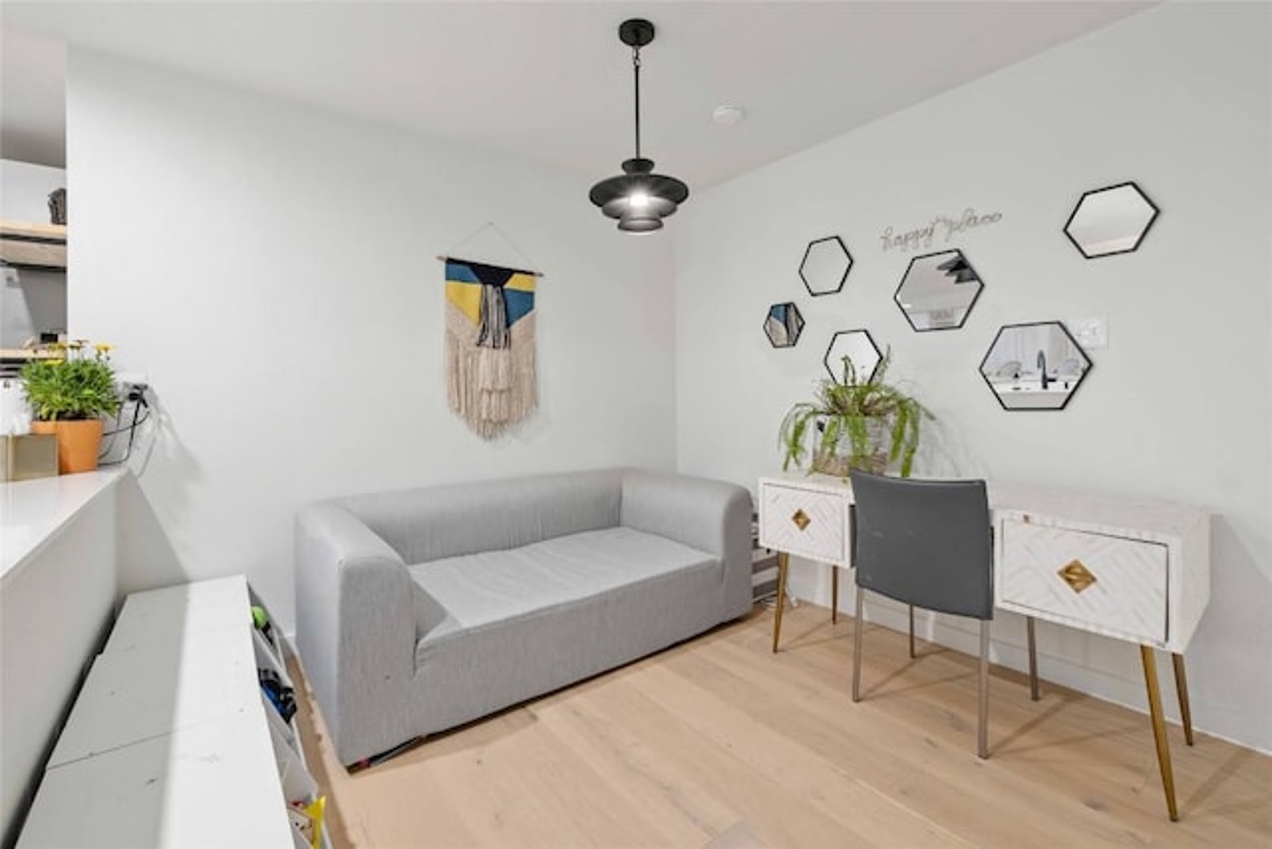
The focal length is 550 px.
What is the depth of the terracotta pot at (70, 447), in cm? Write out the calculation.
Opposite edges: (31, 428), (103, 428)
True span: about 23.9 cm
Apparent span = 103 - 31 = 72 px
Distance = focal length * true span / apparent span = 550 * 23.9 / 72 = 182.6 cm
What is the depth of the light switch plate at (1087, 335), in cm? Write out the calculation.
Opposite edges: (1068, 326), (1107, 326)
True span: about 14.6 cm
Apparent span = 1107 - 1068 = 39 px
Distance = focal length * true span / apparent span = 550 * 14.6 / 39 = 205.9 cm
